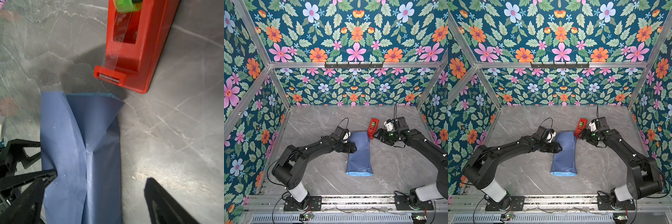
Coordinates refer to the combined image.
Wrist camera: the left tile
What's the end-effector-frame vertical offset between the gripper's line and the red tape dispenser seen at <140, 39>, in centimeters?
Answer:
up 8.9 centimetres
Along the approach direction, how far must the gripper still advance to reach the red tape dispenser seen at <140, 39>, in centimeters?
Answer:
approximately 8.7 centimetres
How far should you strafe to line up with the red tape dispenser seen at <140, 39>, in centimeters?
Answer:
right 4.9 centimetres
